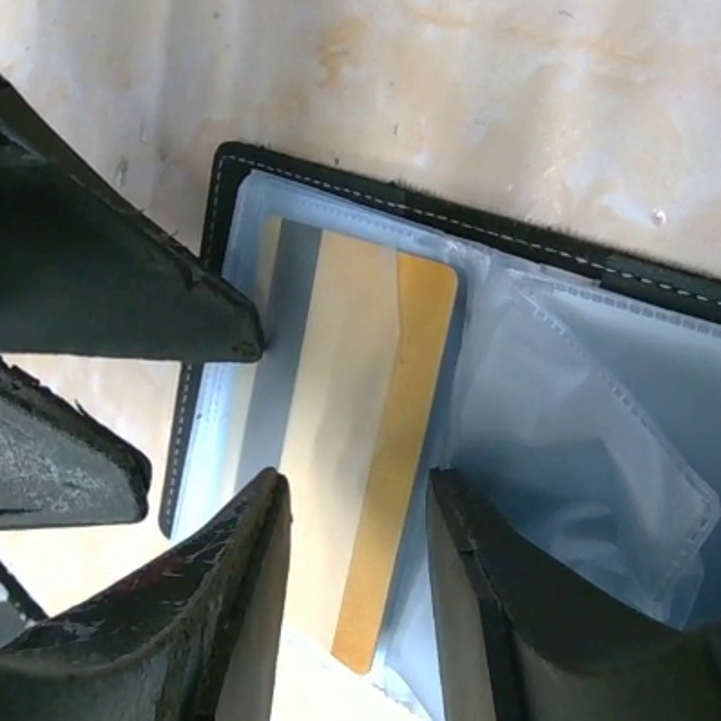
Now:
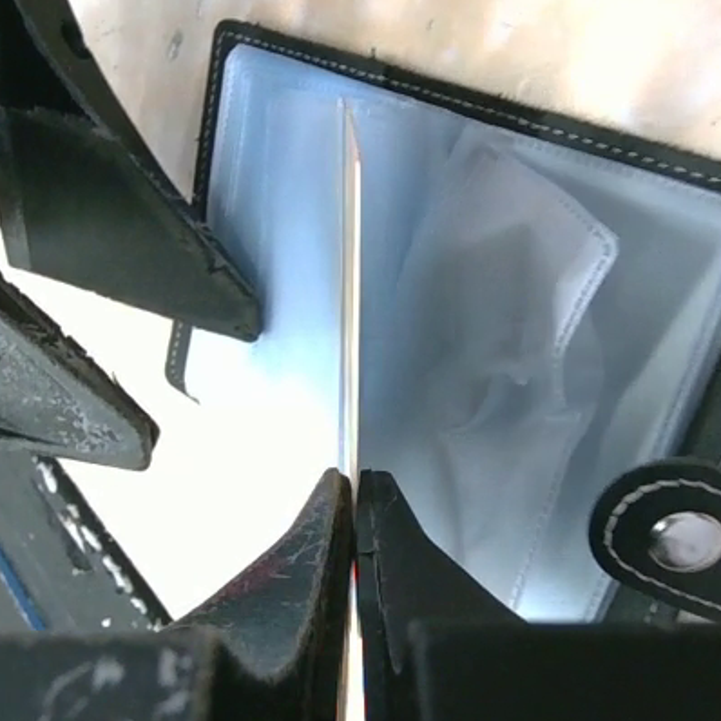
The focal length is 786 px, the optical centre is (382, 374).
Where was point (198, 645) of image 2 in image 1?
on the gripper
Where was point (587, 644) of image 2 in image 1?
on the gripper
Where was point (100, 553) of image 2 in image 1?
hidden
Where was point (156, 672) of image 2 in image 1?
on the gripper
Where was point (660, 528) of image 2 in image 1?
out of view
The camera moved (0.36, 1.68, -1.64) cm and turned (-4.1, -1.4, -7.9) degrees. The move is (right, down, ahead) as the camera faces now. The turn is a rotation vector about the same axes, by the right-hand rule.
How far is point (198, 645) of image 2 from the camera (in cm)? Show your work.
Match in image 1: it moves with the camera, so can't triangulate
Estimated depth: about 3.3 cm
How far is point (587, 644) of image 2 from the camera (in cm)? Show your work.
Match in image 1: it moves with the camera, so can't triangulate
Estimated depth: about 3.3 cm
